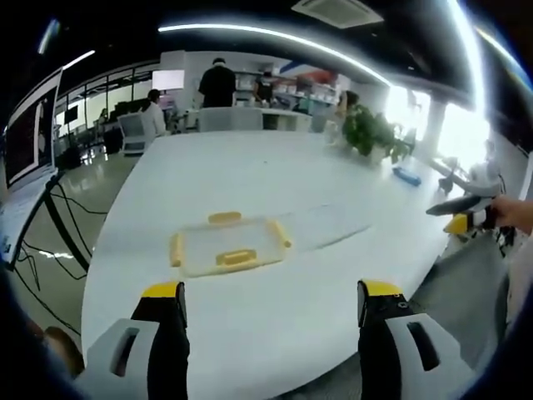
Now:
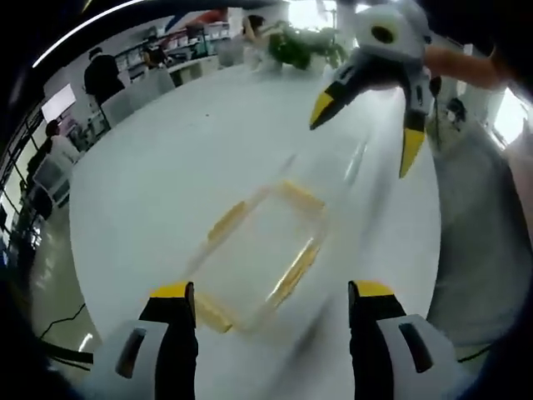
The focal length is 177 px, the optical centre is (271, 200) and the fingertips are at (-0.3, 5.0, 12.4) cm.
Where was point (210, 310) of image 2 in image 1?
[177, 254]
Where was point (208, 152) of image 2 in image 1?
[250, 183]
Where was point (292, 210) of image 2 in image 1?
[266, 237]
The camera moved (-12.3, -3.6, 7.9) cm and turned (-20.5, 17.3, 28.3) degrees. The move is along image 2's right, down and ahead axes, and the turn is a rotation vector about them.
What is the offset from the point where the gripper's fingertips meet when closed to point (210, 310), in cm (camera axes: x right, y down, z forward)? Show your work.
Match in image 1: (177, 254)
Lens distortion: noticeable, but triangulation still works here
Corrected for the turn = (177, 254) rotated by (20.5, -17.3, -28.3) degrees = (138, 251)
Shift in x = 138 - 210 = -72 px
Pixels from centre = 138 - 271 = -133 px
Depth = (focal length * move right - pixels from centre * move ahead) / shift = (177 * (-12.3) - (-133) * 7.9) / (-72) = (-2177.1 - (-1050.7)) / (-72) = -1126.4 / (-72) = 15.6 cm
Right of the camera ≈ -6.7 cm
Down from the camera ≈ 11.9 cm
Offset = (right, down, depth) - fingertips = (-6.7, 11.9, 15.6) - (-0.3, 5.0, 12.4) = (-6.4, 6.9, 3.2) cm
Would the fingertips close on that exact spot? no
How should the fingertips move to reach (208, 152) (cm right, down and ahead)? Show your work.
Match in image 1: (250, 183)
Lens distortion: too large to triangulate
Estimated depth ≈ 31.8 cm
Right of the camera ≈ -12.2 cm
Down from the camera ≈ -9.3 cm
Offset = (right, down, depth) - fingertips = (-12.2, -9.3, 31.8) - (-0.3, 5.0, 12.4) = (-11.9, -14.3, 19.4) cm
Would the fingertips close on that exact spot? no
